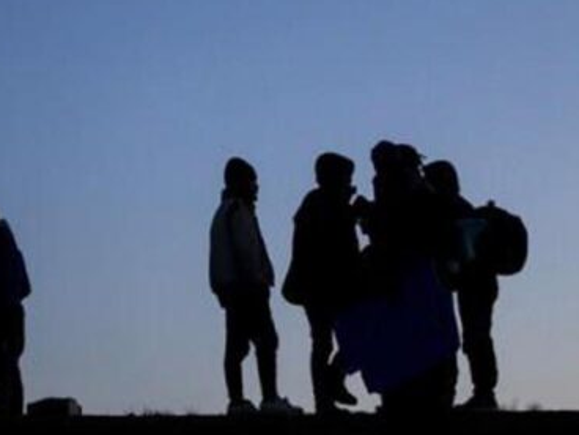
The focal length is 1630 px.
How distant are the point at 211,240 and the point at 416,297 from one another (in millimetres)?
4184

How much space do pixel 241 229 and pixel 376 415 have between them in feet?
7.78

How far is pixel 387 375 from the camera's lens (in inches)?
371

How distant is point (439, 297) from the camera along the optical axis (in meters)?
9.41

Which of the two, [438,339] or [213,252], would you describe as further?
[213,252]

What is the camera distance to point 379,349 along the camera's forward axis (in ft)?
31.2

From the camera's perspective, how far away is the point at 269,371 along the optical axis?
1324cm

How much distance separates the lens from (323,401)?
1207cm

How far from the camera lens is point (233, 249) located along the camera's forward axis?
13.2 meters

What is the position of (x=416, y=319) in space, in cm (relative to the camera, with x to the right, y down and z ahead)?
(72, 58, 939)

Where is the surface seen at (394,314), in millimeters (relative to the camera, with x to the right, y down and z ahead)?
(605, 560, 9499)

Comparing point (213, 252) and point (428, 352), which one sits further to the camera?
point (213, 252)

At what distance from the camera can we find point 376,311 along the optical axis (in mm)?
9588

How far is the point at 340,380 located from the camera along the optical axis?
473 inches

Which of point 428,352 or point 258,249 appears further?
point 258,249

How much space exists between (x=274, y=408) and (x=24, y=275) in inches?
107

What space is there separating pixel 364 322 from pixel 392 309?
9.4 inches

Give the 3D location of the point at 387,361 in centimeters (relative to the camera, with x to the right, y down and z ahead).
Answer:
(57, 83, 945)

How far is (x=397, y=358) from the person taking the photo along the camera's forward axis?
940 cm

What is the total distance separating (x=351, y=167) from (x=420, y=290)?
2.68m

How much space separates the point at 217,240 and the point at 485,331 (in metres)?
2.27
